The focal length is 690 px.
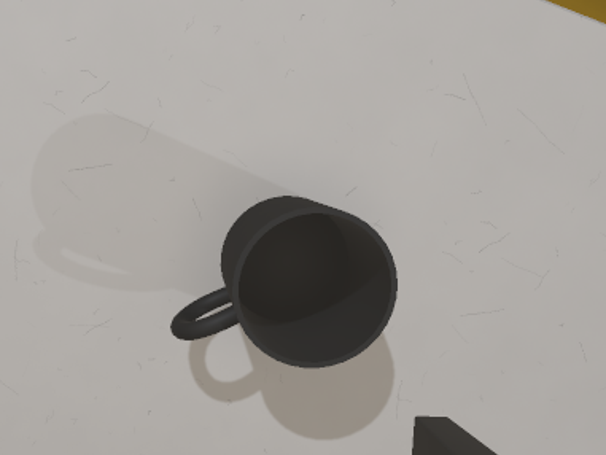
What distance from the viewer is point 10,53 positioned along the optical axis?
39.1cm

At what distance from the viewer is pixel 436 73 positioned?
438 millimetres

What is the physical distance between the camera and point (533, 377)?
0.469 m

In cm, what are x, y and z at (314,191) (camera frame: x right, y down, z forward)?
(0.5, -2.1, 43.2)

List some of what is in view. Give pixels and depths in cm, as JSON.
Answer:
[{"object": "mug", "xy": [299, 283], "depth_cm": 43.2}]

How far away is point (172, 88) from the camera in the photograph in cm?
41.0

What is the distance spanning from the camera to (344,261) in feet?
1.430

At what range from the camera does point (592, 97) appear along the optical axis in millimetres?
455

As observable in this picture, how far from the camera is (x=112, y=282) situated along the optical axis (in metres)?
0.415

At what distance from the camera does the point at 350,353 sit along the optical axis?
352 mm
